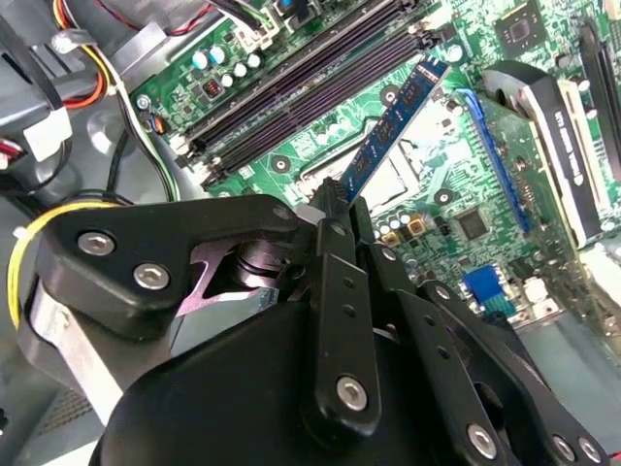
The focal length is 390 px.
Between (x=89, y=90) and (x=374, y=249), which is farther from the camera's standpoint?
(x=89, y=90)

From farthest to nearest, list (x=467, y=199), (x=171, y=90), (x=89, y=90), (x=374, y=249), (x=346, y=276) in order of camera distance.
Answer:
1. (x=467, y=199)
2. (x=171, y=90)
3. (x=89, y=90)
4. (x=374, y=249)
5. (x=346, y=276)

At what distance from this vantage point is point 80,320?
0.228 ft

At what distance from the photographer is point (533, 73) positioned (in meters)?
0.15

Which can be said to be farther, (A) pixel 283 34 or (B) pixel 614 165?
(B) pixel 614 165

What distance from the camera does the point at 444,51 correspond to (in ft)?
0.67

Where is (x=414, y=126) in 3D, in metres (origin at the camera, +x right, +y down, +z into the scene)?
(0.062, -0.060, 0.224)

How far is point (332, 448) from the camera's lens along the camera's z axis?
0.204 feet

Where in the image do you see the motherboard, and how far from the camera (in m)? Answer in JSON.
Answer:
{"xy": [427, 165], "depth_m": 0.237}

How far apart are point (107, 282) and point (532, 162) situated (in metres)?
0.18

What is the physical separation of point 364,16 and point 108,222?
0.16 meters

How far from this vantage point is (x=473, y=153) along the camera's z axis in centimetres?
23.3

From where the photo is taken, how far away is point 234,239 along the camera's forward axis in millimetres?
100

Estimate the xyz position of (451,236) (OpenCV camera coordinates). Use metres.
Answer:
(0.097, 0.004, 0.263)

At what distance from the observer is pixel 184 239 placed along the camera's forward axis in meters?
0.09

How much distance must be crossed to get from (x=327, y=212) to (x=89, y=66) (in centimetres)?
14.6

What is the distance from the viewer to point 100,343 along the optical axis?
68 millimetres

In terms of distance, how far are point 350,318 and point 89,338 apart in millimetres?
51
